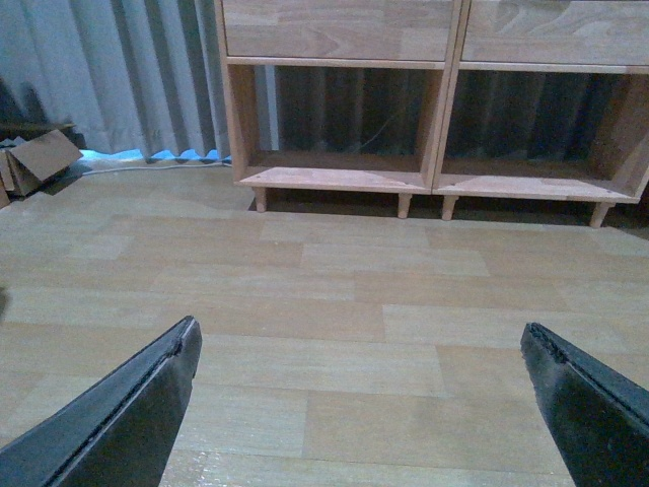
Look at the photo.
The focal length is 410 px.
[request] Where along the depth axis is point (x=136, y=83), counting from the camera? Use m. Number only.
[reply] 1.557
[request] How much further from the camera does point (x=405, y=235) appear to be than point (x=156, y=413)? Use m. Number only.
[reply] 1.108
[request] How far from the camera would you say point (x=19, y=449) is? Use m. Number only.
[reply] 0.061
[request] Estimate the real-world distance between point (x=136, y=83) and point (x=405, y=235). Use m. Number only.
[reply] 1.196
[request] depth from camera for point (x=420, y=279)
Use m. Number only.
[reply] 1.005
